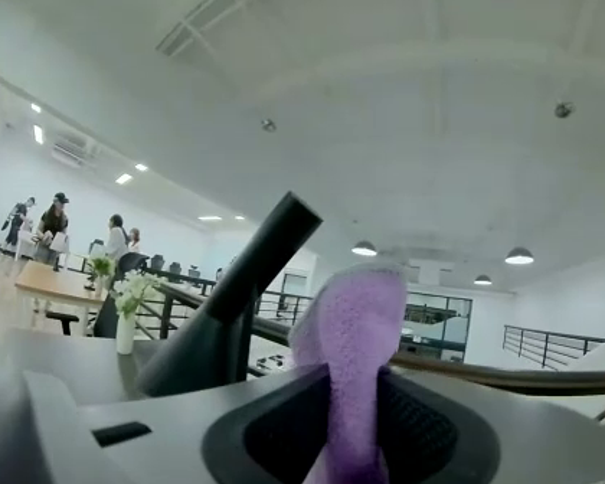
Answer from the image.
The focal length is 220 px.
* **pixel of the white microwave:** No white microwave in this image.
* **viewer distance to the spot at (476, 102) (cm):** 181
* **depth at the spot at (350, 82) (cm):** 227
* **purple cloth position in the image:** (352, 342)
* **the dark lamp seen at (225, 316) z distance from camera (cm):** 22
